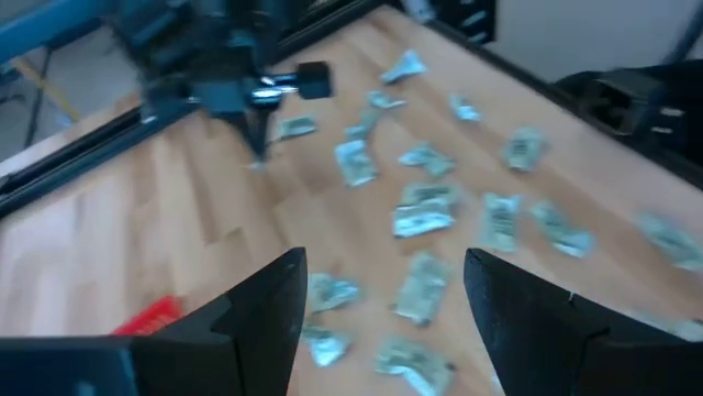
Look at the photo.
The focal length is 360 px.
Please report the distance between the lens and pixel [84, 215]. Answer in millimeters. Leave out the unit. 493
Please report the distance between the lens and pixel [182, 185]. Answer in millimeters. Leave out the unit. 471
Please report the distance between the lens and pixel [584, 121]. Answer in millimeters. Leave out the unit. 352
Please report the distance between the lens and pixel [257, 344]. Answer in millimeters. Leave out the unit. 66
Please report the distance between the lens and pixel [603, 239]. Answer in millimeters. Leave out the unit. 283
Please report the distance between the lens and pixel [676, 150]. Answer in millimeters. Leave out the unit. 311
